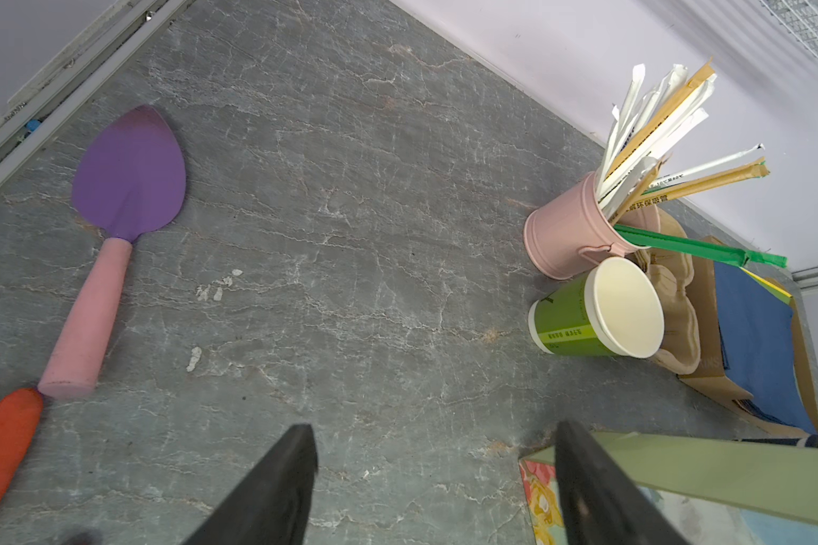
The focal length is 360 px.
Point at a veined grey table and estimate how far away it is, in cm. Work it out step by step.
Pixel: (353, 176)
Edge pixels: (25, 460), (590, 141)
Size in the image = √((590 - 25)² + (460 - 141)²) = 649 px
Actual size ≈ 68.3 cm
Depth = focal length × actual size / size in the image = 360 × 68.3 / 649 = 37.9 cm
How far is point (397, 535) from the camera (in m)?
0.292
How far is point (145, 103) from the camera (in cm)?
32.2
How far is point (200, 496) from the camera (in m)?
0.251
